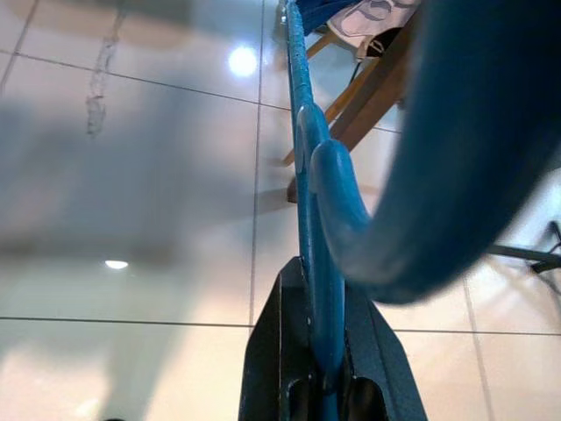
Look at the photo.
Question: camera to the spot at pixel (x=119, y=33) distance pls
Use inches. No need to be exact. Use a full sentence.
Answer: From the viewpoint of this photo, the spot at pixel (x=119, y=33) is 36 inches away.

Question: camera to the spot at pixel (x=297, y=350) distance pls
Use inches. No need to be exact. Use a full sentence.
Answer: From the viewpoint of this photo, the spot at pixel (x=297, y=350) is 3 inches away.

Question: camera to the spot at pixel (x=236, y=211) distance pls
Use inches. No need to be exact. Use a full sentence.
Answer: From the viewpoint of this photo, the spot at pixel (x=236, y=211) is 33 inches away.

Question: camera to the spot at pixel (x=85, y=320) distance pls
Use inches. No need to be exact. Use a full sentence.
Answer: From the viewpoint of this photo, the spot at pixel (x=85, y=320) is 25 inches away.

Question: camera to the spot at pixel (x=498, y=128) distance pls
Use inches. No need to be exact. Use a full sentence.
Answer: From the viewpoint of this photo, the spot at pixel (x=498, y=128) is 1 inch away.

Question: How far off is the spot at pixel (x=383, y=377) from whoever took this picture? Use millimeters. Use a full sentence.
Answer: The distance from the camera to the spot at pixel (x=383, y=377) is 63 millimeters.

